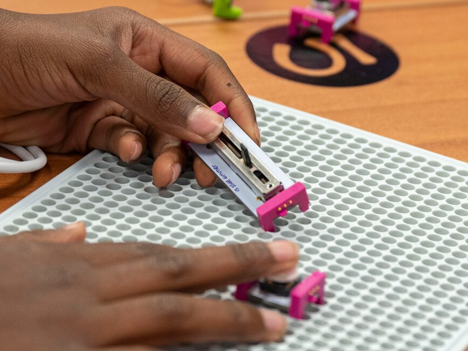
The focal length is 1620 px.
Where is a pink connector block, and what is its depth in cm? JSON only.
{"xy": [296, 296], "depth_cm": 60.2}
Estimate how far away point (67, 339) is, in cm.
57.0
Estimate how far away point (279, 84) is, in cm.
79.9
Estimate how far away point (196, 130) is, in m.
0.669
